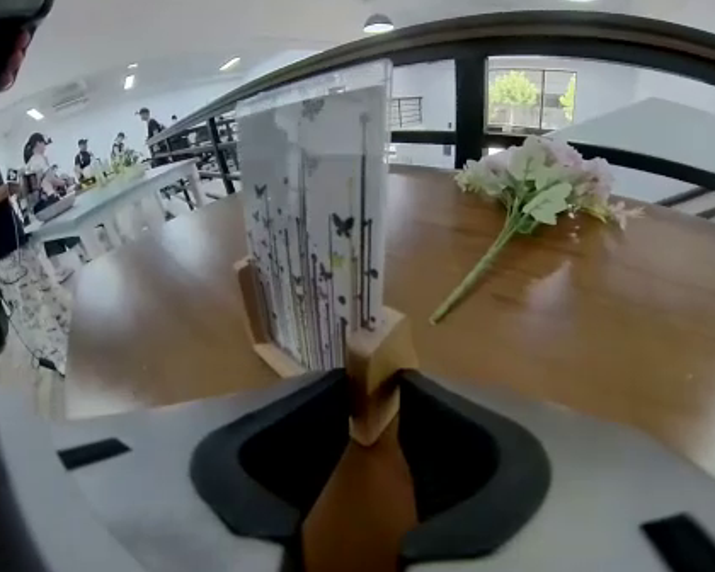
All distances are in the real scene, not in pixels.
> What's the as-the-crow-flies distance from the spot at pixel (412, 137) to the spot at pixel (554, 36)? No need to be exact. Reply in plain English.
The Euclidean distance from the spot at pixel (412, 137) to the spot at pixel (554, 36) measures 14 inches.
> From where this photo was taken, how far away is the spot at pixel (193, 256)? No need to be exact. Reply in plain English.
Seen from the camera, the spot at pixel (193, 256) lies at a depth of 12 inches.
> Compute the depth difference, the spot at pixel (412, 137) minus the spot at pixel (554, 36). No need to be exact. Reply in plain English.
The range offset of the spot at pixel (412, 137) beyond the spot at pixel (554, 36) is 11 inches.
